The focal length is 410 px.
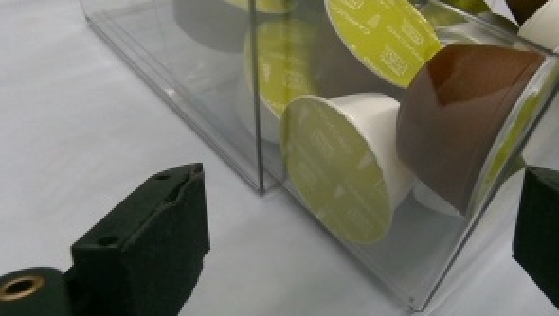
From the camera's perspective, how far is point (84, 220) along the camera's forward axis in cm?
19.8

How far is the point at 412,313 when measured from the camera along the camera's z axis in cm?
18.2

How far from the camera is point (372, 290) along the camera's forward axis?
0.19 metres

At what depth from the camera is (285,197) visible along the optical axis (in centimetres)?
22.7

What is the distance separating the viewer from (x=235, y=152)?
240 mm

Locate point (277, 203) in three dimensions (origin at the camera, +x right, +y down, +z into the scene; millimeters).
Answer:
(-1, 25, 223)

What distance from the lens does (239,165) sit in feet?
0.77

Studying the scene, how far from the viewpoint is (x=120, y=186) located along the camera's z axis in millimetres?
216

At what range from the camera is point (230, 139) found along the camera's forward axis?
0.783ft

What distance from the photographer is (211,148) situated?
24.7 cm
